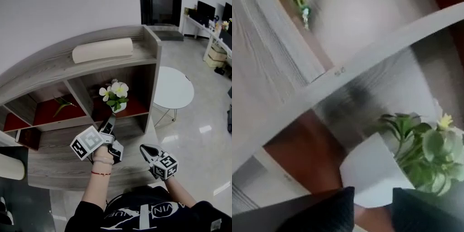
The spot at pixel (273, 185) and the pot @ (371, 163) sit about 0.25 meters from each other.
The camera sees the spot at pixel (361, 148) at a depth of 0.15 meters.
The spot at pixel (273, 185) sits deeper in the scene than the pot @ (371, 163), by 0.13 meters.
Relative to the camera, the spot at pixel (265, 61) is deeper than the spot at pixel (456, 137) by 0.09 meters.
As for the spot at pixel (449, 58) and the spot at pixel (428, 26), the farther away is the spot at pixel (449, 58).
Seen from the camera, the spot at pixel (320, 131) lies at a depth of 0.20 meters.
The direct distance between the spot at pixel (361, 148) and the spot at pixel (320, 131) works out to 0.07 meters.
